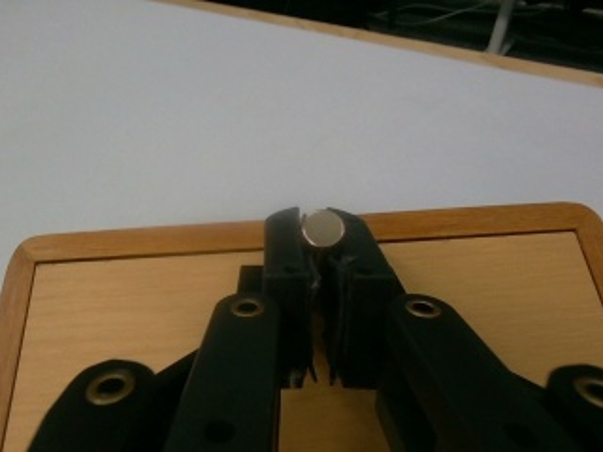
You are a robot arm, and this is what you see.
How far are the small round silver disc at pixel x=321, y=226 and pixel x=562, y=306 from each other? Tell me briefly.
About 0.058 m apart.
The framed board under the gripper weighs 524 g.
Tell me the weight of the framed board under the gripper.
The framed board weighs 524 g.
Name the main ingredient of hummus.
Chickpeas
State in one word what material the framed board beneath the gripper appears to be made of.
Wood
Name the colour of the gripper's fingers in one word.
Black
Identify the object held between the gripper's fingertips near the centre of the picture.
It is a small, round, shiny metal piece.
